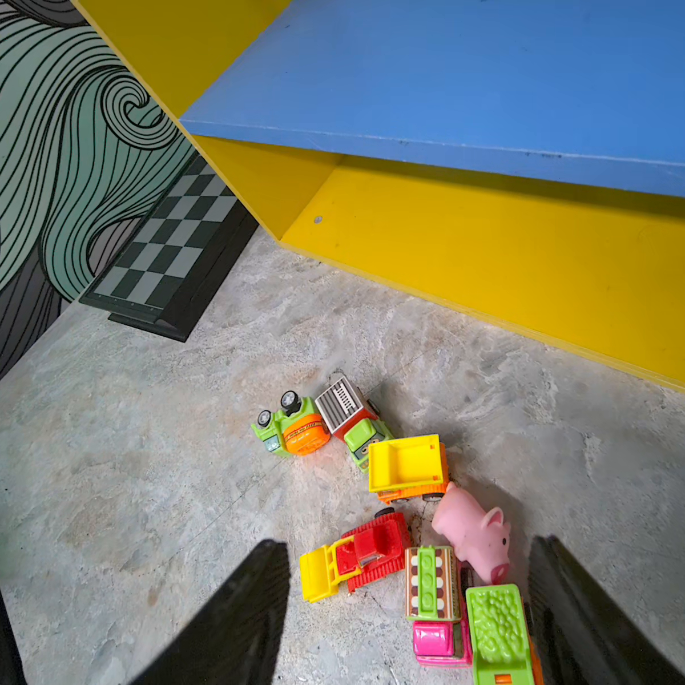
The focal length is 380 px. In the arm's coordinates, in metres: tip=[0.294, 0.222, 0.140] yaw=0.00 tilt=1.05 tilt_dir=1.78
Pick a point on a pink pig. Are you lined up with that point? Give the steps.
Pink pig: pixel (476, 531)
Going straight down, the gripper lands at: (483, 573)
Error right in the picture ≈ -0.001 m
Error up in the picture ≈ 0.017 m
Picture right, in the arm's axes = (cos(yaw), sin(yaw)) = (cos(0.00), sin(0.00)) = (1.000, 0.000)
Picture up, in the arm's axes = (-sin(yaw), cos(yaw)) = (0.000, 1.000)
Move = error right × picture right + error up × picture up = -0.001 × (1.000, 0.000) + 0.017 × (0.000, 1.000) = (-0.001, 0.017) m
Goal = tip + move = (0.294, 0.222) + (-0.001, 0.017) = (0.293, 0.239) m
Length of the move = √((-0.001)² + 0.017²) = 0.017 m
Lined up (within 0.02 m)? 0.017 < 0.02, so yes
